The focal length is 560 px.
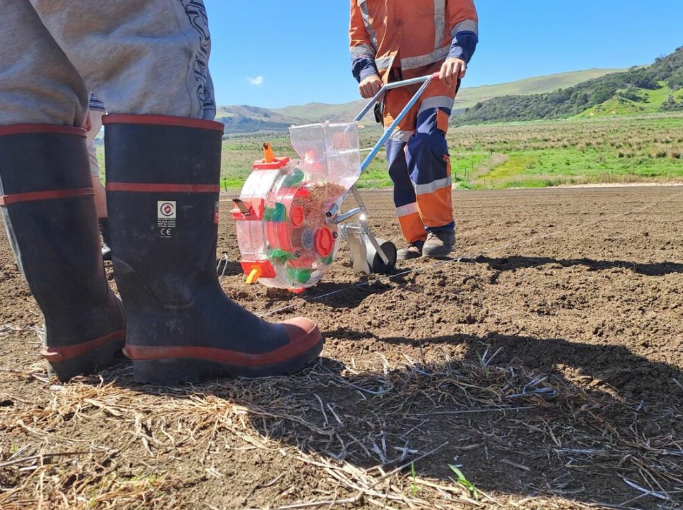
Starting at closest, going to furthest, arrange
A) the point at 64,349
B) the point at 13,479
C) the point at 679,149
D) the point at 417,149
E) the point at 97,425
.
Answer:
the point at 13,479
the point at 97,425
the point at 64,349
the point at 417,149
the point at 679,149

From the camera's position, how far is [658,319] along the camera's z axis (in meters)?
2.36

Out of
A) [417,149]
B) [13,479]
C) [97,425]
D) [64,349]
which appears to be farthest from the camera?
[417,149]

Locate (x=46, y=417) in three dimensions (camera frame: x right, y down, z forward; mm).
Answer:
(-820, 451, 1548)

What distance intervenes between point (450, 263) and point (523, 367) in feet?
4.92

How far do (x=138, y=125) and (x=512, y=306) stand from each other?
72.5 inches

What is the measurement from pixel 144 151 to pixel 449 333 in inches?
54.3

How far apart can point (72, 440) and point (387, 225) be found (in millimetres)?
5203

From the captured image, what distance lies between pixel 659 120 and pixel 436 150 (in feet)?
256

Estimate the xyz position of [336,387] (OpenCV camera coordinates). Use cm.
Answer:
(-2, 41, 175)

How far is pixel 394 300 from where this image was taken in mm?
2744

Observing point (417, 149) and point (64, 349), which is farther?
point (417, 149)

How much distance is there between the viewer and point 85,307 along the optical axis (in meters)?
1.81

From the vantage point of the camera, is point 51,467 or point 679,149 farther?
point 679,149

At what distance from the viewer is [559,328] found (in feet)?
7.51

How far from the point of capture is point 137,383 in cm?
176

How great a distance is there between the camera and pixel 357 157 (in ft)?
9.95

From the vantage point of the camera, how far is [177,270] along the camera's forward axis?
5.35 feet

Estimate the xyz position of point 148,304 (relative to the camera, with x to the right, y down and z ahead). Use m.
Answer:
(-0.57, 0.14, 1.65)

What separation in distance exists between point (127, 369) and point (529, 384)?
132 centimetres

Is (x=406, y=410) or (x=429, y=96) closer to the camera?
(x=406, y=410)

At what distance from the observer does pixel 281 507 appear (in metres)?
1.16

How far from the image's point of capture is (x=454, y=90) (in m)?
3.69
